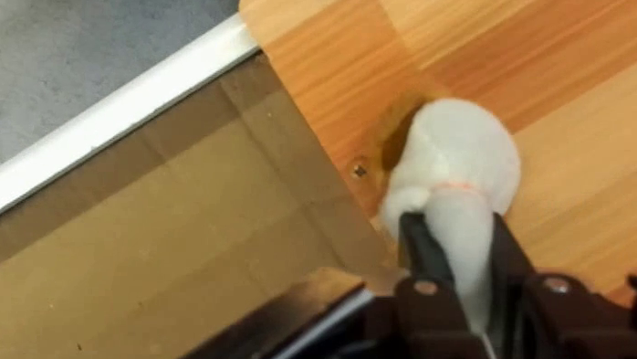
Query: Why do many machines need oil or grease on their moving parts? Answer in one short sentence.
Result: Oil or grease cuts friction, so the parts wear less and stay cooler.
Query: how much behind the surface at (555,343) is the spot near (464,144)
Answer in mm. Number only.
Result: 87
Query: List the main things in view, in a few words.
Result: White rounded object, black gripper, wood-look surface, brown panel, white strip, grey surface
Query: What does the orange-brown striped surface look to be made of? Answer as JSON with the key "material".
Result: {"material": "wood or a wood-look material"}
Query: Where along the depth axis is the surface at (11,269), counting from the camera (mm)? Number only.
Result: 318
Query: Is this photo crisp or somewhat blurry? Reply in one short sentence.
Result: The photo is somewhat blurry, with soft edges on most things.
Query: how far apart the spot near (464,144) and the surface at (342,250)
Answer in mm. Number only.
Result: 129
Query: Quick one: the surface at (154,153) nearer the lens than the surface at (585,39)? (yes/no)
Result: no
